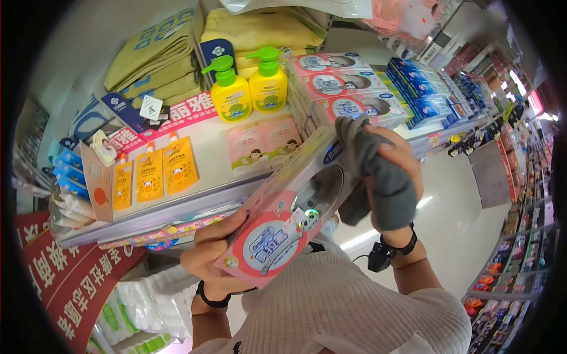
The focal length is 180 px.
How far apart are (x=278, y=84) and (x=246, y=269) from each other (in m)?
0.280

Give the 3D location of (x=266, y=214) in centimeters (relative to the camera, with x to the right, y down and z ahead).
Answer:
(-1.8, 2.7, 12.8)

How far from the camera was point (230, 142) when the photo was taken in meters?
0.317

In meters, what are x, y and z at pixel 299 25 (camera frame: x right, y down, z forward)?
(0.014, -0.244, 0.218)

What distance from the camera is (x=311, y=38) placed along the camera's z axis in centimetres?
23.4

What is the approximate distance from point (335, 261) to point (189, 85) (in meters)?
0.425

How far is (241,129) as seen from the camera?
12.83 inches

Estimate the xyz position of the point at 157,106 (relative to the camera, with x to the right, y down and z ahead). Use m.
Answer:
(-0.227, -0.120, 0.231)

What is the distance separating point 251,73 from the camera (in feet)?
0.910

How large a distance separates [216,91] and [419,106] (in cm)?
50.7

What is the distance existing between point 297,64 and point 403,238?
1.053 feet

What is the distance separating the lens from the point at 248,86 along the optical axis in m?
0.282

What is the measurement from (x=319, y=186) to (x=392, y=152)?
0.078 meters

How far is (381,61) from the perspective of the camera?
527 mm

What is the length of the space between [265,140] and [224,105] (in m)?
0.098

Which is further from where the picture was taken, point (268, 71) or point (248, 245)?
point (268, 71)

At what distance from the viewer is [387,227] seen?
12.8cm

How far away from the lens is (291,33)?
222 millimetres

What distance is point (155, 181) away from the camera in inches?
11.40

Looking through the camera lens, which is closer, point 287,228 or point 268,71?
point 287,228
